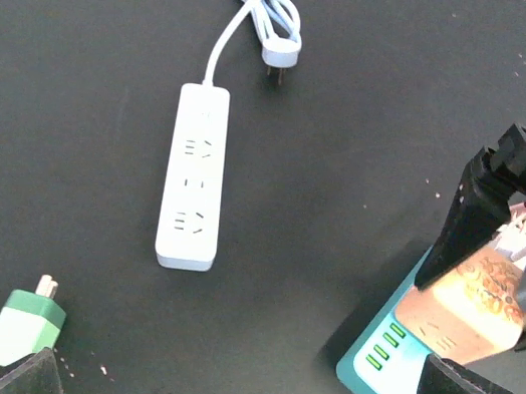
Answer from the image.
**Name the object, the green adapter or the white power strip, that is closer to the gripper's fingertips.**
green adapter

**To put the green adapter where the block @ (387, 356) is, should it go right or left in the photo?**
right

**To get to the white power strip, what vertical direction in the photo does the block @ (387, 356) need to move in?**
up

